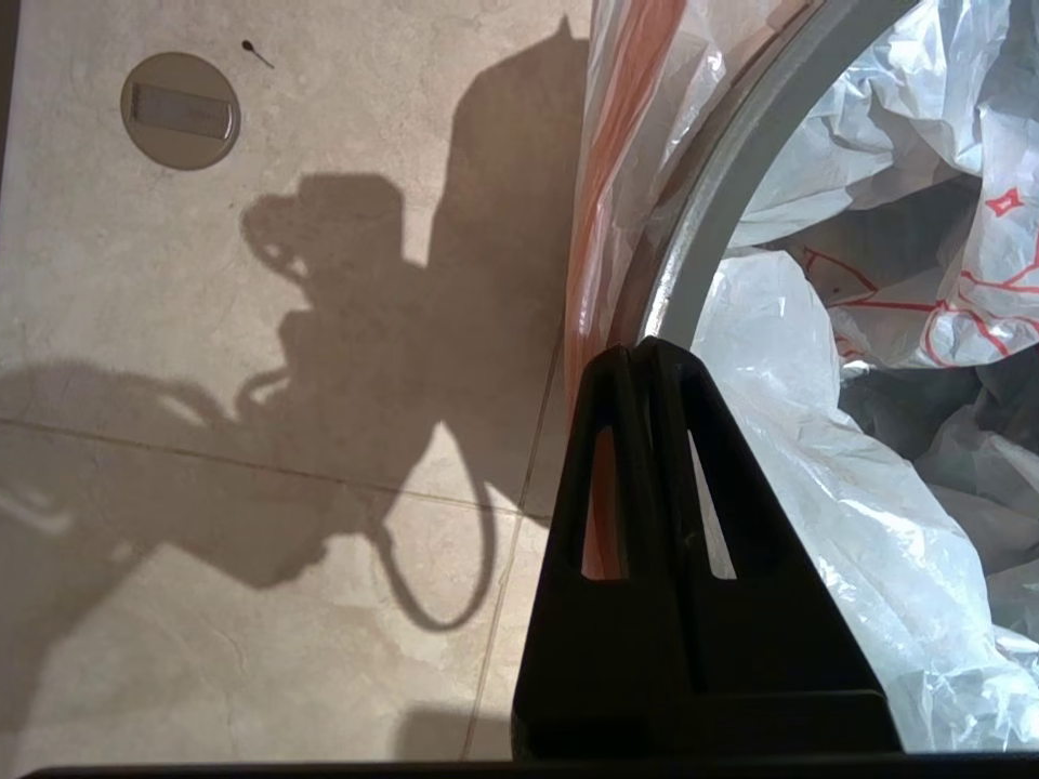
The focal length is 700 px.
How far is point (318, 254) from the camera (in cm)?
38.4
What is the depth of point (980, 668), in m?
0.179
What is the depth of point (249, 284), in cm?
38.3
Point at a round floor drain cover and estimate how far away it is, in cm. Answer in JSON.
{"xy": [182, 117], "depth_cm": 36.4}
